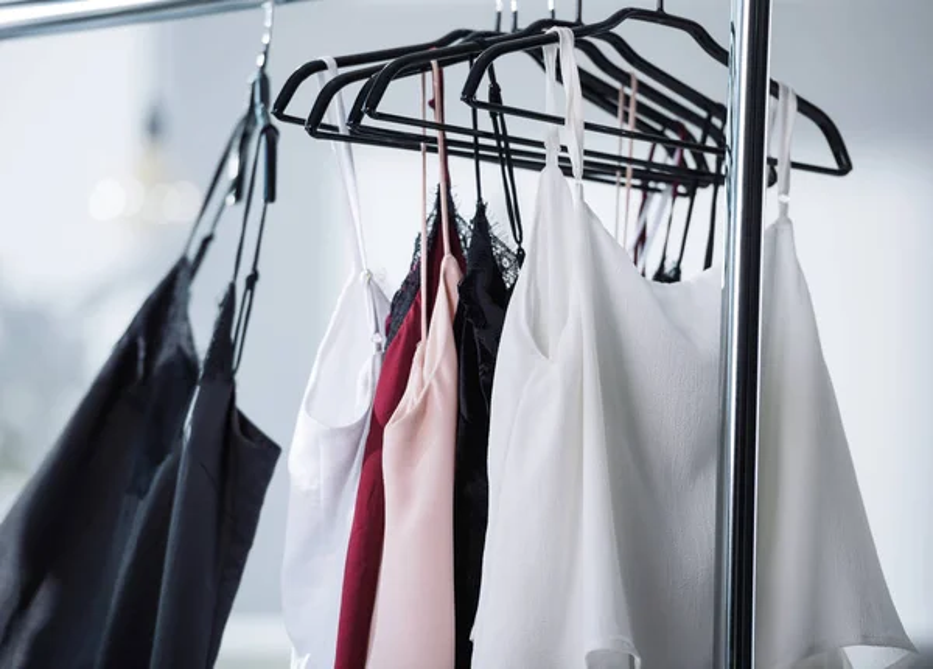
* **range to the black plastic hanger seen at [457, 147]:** 1324 millimeters
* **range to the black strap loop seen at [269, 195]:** 1438 millimeters
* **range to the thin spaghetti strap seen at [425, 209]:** 1326 millimeters
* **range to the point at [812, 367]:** 1227 millimeters
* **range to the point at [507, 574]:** 1161 millimeters
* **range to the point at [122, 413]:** 1428 millimeters
